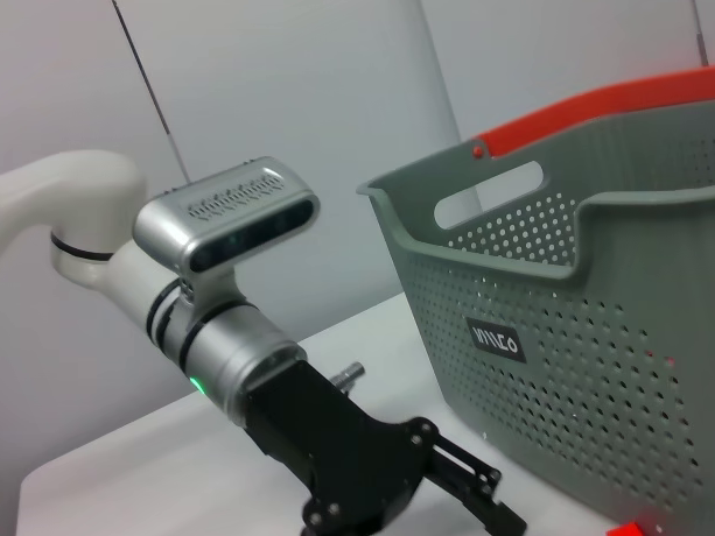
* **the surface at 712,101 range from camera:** 0.515 m
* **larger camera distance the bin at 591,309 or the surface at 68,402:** The surface at 68,402
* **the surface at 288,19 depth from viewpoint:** 0.832 m
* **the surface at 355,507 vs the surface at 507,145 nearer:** The surface at 355,507
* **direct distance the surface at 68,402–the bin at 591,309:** 0.662 m
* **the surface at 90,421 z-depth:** 0.816 m
